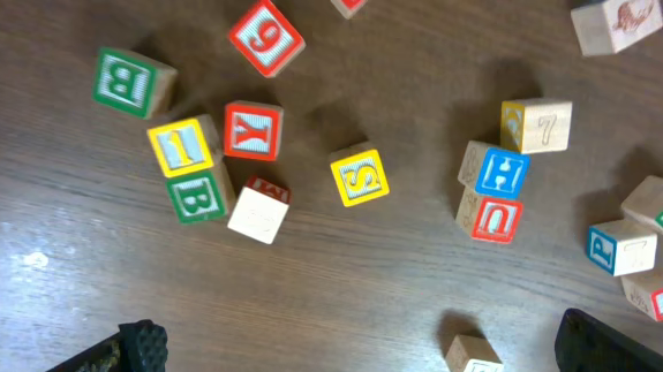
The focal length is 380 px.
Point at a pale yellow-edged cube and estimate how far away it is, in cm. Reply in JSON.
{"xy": [535, 119], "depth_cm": 23.0}
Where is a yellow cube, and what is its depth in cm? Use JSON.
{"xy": [358, 172], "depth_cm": 23.3}
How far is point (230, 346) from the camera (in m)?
0.30
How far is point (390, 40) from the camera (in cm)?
23.8
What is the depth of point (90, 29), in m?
0.22
